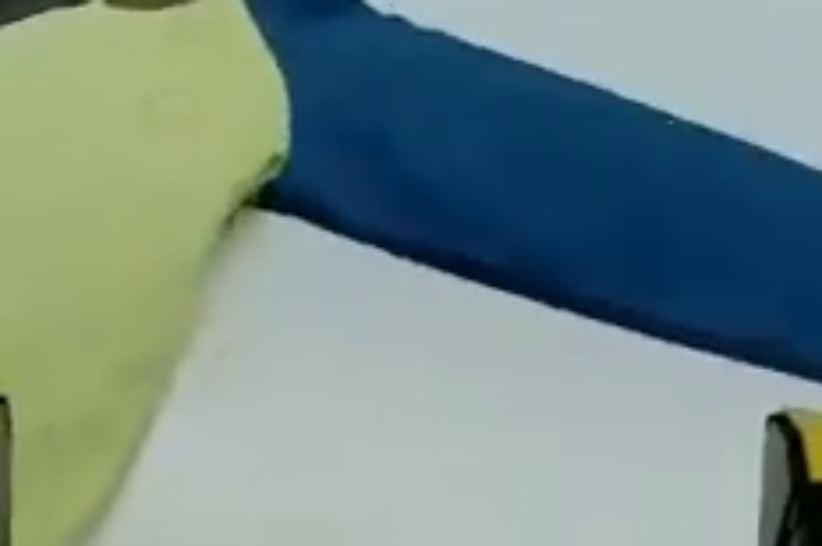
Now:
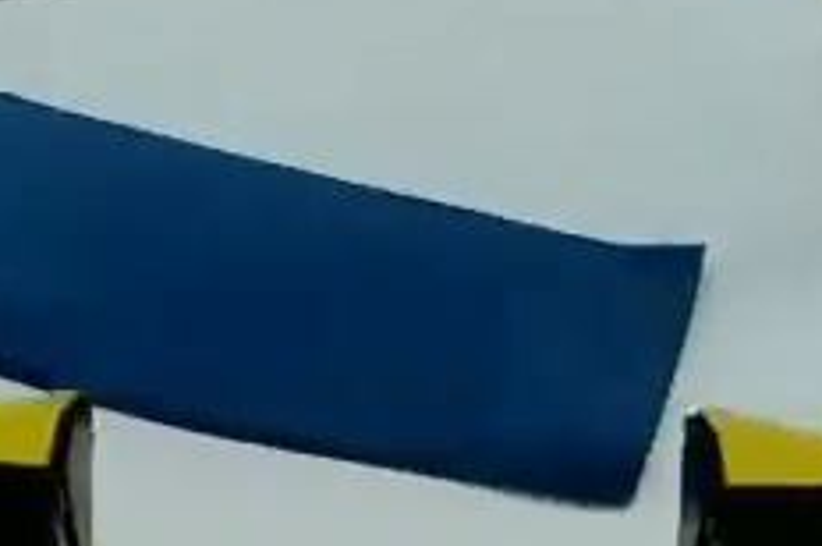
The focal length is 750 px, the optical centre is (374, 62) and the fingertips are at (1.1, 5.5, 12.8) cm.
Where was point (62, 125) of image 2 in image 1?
[493, 64]
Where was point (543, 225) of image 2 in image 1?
out of view
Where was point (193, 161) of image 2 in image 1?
[624, 112]
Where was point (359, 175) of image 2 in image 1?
[768, 145]
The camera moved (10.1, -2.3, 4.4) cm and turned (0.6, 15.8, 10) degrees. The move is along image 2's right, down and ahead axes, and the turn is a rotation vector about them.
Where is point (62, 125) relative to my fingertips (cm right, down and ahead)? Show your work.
Match in image 1: (493, 64)
Lens distortion: too large to triangulate
Depth by eye ≈ 31.5 cm
Right of the camera ≈ -14.0 cm
Down from the camera ≈ 2.9 cm
Offset = (right, down, depth) - fingertips = (-14.0, 2.9, 31.5) - (1.1, 5.5, 12.8) = (-15.1, -2.6, 18.7) cm
Between the fingers? no
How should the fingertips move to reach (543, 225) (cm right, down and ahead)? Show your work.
Match in image 1: out of view, so can't triangulate
Depth by eye ≈ 23.8 cm
Right of the camera ≈ 5.5 cm
Down from the camera ≈ 5.4 cm
Offset = (right, down, depth) - fingertips = (5.5, 5.4, 23.8) - (1.1, 5.5, 12.8) = (4.4, -0.1, 11.0) cm
Between the fingers? no
